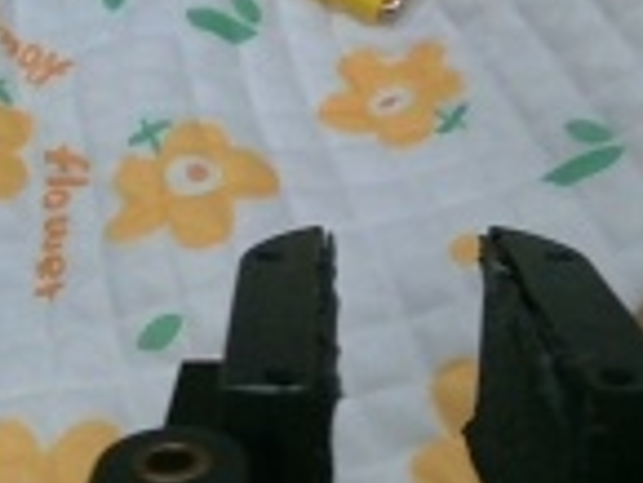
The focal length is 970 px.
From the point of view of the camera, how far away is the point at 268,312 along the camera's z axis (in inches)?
3.32

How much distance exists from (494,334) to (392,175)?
8.0 centimetres

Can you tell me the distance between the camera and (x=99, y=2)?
19.7 centimetres

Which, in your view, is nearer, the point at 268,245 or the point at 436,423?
the point at 268,245

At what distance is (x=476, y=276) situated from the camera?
15.5cm

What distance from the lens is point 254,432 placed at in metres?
0.074

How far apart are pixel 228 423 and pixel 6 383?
8.8 cm

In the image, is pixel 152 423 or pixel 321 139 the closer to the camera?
pixel 152 423

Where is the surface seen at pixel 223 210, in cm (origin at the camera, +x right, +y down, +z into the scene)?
(-1.6, -0.5, 16.4)

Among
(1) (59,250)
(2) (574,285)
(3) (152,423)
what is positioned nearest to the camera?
(2) (574,285)

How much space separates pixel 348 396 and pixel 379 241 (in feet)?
0.096

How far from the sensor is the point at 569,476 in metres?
0.074

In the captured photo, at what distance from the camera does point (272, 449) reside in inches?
2.91

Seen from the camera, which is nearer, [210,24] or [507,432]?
[507,432]

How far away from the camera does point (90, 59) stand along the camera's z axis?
0.616 feet

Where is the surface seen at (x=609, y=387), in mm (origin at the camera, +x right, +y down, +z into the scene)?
(21, 11, 72)

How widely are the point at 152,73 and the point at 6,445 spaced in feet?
0.248

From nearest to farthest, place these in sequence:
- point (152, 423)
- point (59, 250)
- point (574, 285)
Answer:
point (574, 285) < point (152, 423) < point (59, 250)

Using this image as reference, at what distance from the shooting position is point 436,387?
0.148 m

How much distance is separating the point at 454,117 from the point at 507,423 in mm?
97

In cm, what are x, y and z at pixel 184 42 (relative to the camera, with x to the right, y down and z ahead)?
(-2.7, -3.9, 18.8)

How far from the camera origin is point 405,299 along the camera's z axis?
15.5 centimetres

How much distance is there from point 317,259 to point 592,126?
87 mm
